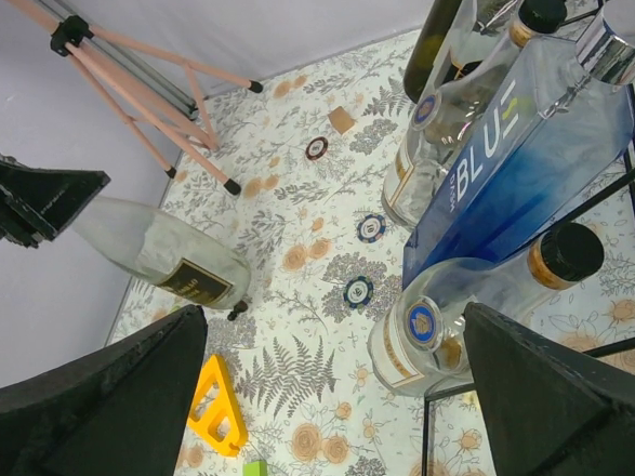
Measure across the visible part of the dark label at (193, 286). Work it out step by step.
True size ≈ 4.3 cm
Opposite edges: (187, 299), (203, 268)
Size in the image = √((203 - 187)² + (299 - 268)²) = 35 px
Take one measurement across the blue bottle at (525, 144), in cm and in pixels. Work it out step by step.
True size ≈ 7.6 cm
Opposite edges: (481, 116), (587, 184)
Size in the image = √((587 - 481)² + (184 - 116)²) = 126 px
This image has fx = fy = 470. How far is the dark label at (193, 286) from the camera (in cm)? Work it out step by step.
Distance = focal length × true size / size in the image = 470 × 4.3 / 35 = 57.7 cm
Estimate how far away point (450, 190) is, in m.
0.353
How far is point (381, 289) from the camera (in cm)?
53.6
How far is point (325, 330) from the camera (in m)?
0.558
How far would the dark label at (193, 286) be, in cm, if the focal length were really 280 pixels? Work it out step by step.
Distance = focal length × true size / size in the image = 280 × 4.3 / 35 = 34.4 cm
